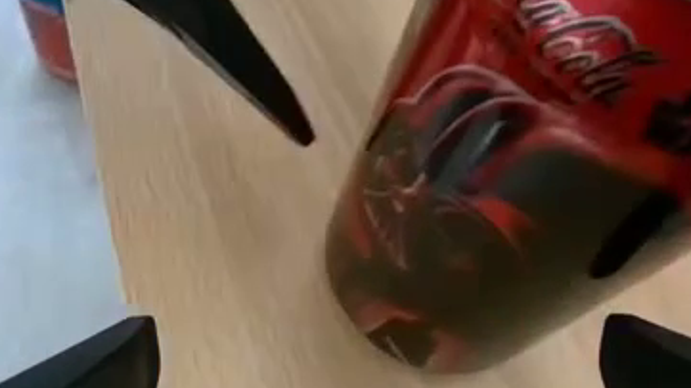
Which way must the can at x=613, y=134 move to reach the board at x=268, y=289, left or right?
left

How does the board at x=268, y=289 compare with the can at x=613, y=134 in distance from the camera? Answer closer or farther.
farther

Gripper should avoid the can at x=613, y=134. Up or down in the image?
down

